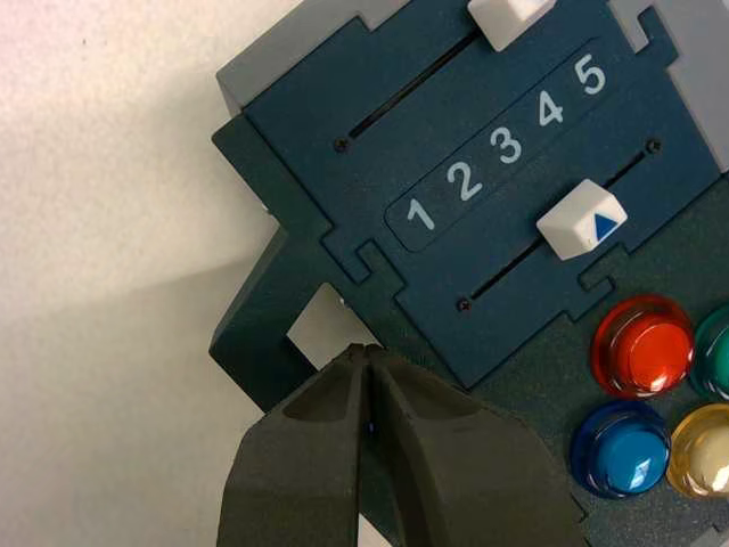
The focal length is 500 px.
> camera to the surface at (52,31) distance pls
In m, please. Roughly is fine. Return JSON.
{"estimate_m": 0.17}
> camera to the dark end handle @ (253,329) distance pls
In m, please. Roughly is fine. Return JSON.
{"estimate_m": 0.13}
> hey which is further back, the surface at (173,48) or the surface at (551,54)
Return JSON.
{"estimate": "surface at (173,48)"}
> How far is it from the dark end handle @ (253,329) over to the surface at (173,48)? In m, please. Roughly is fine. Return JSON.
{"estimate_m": 0.12}
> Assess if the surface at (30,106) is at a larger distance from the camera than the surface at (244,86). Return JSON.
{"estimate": true}
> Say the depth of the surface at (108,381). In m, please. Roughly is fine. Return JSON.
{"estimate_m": 0.20}
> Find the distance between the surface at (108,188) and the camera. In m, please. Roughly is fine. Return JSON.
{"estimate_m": 0.19}
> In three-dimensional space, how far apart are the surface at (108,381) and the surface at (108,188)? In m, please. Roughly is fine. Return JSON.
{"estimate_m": 0.08}
